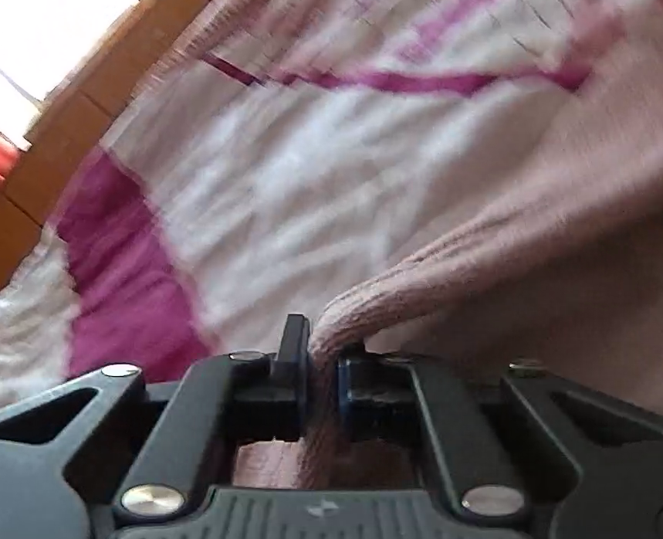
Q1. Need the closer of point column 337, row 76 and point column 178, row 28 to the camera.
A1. Point column 337, row 76.

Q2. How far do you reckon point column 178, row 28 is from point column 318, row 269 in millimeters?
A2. 2108 mm.

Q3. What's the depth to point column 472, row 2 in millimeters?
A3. 323 mm.

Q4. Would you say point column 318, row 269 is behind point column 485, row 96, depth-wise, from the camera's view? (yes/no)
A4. Yes.

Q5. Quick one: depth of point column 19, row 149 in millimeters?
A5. 2239 mm.

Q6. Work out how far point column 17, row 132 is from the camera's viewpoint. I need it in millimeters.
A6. 2300 mm.

